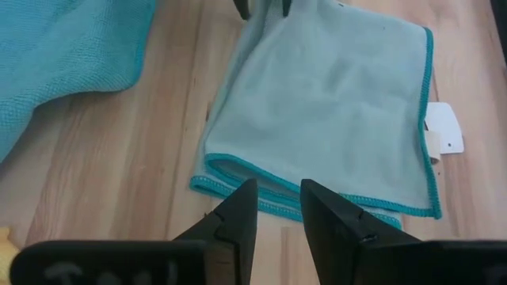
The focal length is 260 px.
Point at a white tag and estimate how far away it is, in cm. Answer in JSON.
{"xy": [440, 119], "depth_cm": 23.7}
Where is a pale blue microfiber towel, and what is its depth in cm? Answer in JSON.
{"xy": [318, 115], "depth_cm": 21.0}
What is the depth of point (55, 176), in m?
0.160
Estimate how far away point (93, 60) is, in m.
0.160
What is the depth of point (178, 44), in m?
0.203
